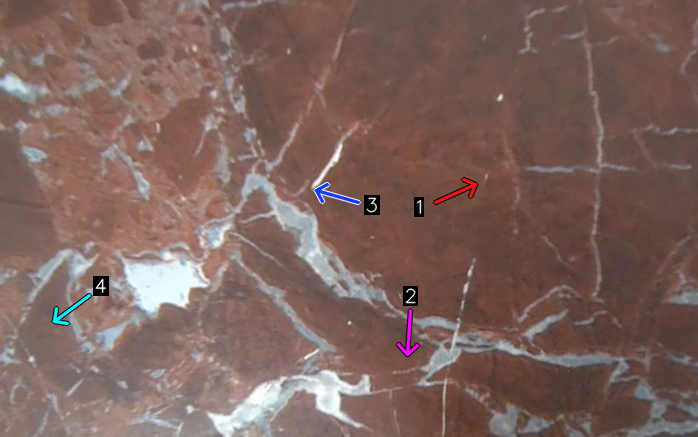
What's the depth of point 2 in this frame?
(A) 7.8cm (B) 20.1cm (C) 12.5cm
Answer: (C)
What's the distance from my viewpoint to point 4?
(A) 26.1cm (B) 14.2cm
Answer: (B)
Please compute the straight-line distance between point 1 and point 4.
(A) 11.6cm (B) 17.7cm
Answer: (A)
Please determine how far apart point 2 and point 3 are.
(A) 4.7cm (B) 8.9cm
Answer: (A)
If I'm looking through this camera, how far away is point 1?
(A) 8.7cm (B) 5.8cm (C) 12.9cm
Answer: (C)
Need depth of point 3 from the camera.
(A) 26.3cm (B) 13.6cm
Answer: (B)
